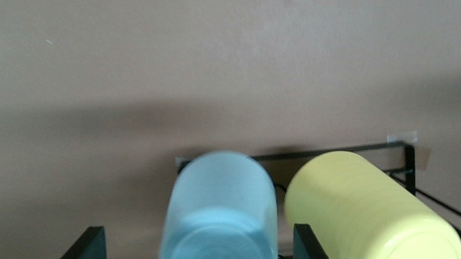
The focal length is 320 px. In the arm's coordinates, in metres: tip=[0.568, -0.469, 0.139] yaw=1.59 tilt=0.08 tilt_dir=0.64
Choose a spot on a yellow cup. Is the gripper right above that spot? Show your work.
Yellow cup: pixel (370, 214)
Where the gripper would land: (201, 231)
Error right in the image: about 0.086 m
Error up in the image: about 0.008 m
Image right, in the arm's axes = (cos(yaw), sin(yaw)) = (cos(1.59), sin(1.59)) = (-0.019, 1.000)
Image up, in the arm's axes = (-sin(yaw), cos(yaw)) = (-1.000, -0.019)
Move = error right * image right + error up * image up = 0.086 * (-0.019, 1.000) + 0.008 * (-1.000, -0.019) = (-0.010, 0.086) m
New position = tip + move = (0.568, -0.469) + (-0.010, 0.086) = (0.558, -0.383) m
Length of the move = sqrt((-0.010)^2 + 0.086^2) = 0.087 m
Lined up (within 0.02 m)? 0.087 >= 0.02, so no
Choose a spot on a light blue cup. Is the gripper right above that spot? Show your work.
Light blue cup: pixel (220, 226)
Where the gripper would land: (201, 231)
Error right in the image: about 0.009 m
Error up in the image: about 0.008 m
Image right, in the arm's axes = (cos(yaw), sin(yaw)) = (cos(1.59), sin(1.59)) = (-0.019, 1.000)
Image up, in the arm's axes = (-sin(yaw), cos(yaw)) = (-1.000, -0.019)
Move = error right * image right + error up * image up = 0.009 * (-0.019, 1.000) + 0.008 * (-1.000, -0.019) = (-0.008, 0.009) m
New position = tip + move = (0.568, -0.469) + (-0.008, 0.009) = (0.560, -0.460) m
Length of the move = sqrt((-0.008)^2 + 0.009^2) = 0.012 m
Lined up (within 0.02 m)? 0.012 < 0.02, so yes
